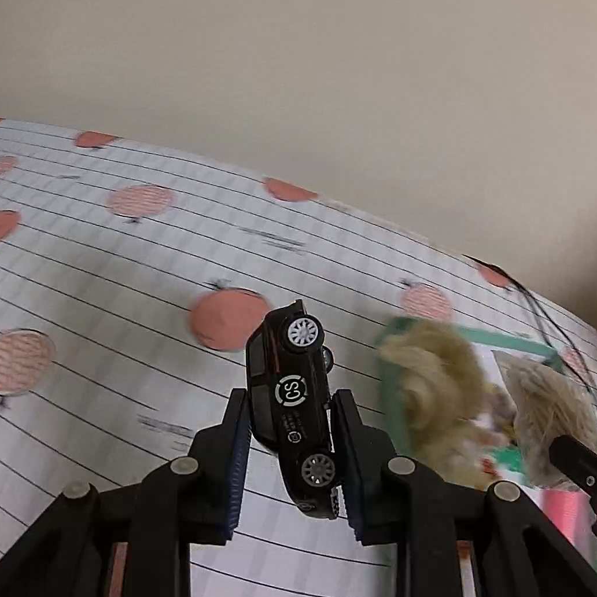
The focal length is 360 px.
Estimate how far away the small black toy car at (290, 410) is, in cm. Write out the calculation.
True span ≈ 2.4 cm
Edge pixels: (251, 413), (328, 408)
Span in the image = √((328 − 251)² + (413 − 408)²) = 77 px
Depth = focal length × true span / span in the image = 360 × 2.4 / 77 = 11.2 cm
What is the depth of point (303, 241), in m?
0.365
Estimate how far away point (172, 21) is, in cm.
34.0
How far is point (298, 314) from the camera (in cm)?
11.8
